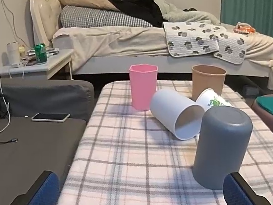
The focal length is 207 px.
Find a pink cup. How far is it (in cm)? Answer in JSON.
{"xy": [143, 86], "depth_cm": 44.4}
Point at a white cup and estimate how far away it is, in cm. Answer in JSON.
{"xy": [175, 116], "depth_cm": 34.1}
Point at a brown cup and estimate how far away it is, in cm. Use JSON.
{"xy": [207, 81], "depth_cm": 45.3}
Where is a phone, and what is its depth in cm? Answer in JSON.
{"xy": [51, 116], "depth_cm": 82.7}
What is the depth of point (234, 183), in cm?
9.2
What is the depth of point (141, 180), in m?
0.28
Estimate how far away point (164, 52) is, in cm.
148.4
